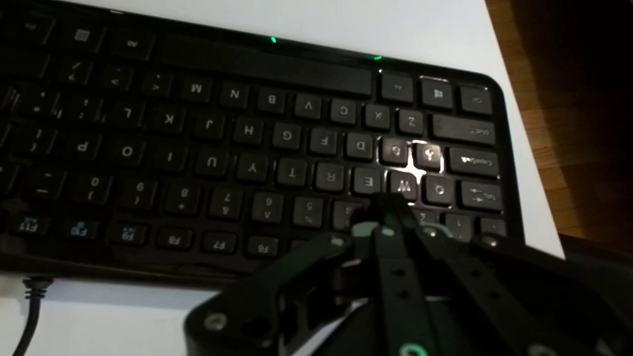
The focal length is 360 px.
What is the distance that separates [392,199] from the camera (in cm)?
15.9

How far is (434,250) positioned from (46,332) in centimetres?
16.8

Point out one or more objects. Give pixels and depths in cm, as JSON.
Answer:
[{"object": "white tabletop", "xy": [396, 24], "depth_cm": 23.7}, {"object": "flat black rectangular keyboard", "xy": [247, 148], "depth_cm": 17.9}]

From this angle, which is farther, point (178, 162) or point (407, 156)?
point (407, 156)

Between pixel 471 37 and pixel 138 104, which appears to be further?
pixel 471 37

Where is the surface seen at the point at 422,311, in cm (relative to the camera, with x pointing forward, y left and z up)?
(8.2, -2.3, -3.0)

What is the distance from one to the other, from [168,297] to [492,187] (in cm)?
17.1

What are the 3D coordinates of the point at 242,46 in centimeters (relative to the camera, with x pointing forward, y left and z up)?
(19.8, 4.2, 7.3)

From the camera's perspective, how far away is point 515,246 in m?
0.118

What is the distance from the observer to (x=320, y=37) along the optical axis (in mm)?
225

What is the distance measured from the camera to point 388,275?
96mm

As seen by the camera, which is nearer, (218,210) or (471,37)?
(218,210)

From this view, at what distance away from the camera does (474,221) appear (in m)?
0.185

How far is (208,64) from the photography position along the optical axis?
18.9 cm

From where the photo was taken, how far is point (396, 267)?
0.100 m

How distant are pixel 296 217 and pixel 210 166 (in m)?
0.047

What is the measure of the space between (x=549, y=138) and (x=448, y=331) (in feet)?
4.023

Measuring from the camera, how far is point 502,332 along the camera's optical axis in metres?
0.075
